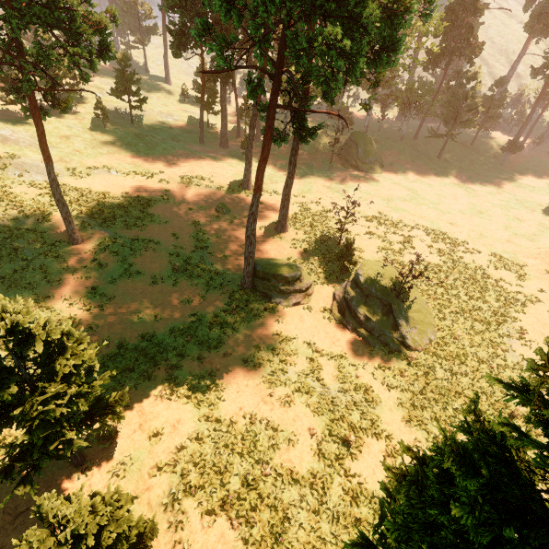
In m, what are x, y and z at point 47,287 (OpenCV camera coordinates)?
(-15.29, 0.91, 19.87)

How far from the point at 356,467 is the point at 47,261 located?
78.6ft

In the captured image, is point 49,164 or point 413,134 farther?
point 413,134

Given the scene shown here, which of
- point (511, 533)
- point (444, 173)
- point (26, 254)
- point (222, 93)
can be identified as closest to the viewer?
point (511, 533)

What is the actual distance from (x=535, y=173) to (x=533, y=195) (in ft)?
40.3

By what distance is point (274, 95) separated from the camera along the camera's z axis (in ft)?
53.5

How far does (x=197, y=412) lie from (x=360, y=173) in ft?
146

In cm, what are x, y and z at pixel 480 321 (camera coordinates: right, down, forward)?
(1627, 377, 2321)

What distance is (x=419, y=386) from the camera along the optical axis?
18.5m

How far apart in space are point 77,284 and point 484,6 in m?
62.9

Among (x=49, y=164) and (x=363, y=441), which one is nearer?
(x=363, y=441)

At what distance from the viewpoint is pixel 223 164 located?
41370mm

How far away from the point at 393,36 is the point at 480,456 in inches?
590

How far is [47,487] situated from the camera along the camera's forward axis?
11.5 m

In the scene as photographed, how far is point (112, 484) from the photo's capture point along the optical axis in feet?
38.7

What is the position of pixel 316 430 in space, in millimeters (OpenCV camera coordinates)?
(2102, 7860, 14688)

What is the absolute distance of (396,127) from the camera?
64.6m

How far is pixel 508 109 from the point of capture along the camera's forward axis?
7824 centimetres

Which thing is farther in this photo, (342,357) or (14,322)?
(342,357)

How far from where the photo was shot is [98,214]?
2651cm

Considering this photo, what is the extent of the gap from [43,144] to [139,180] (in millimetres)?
14974

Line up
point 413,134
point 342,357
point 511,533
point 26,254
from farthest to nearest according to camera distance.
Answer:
point 413,134 → point 26,254 → point 342,357 → point 511,533

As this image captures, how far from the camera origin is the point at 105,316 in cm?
1900
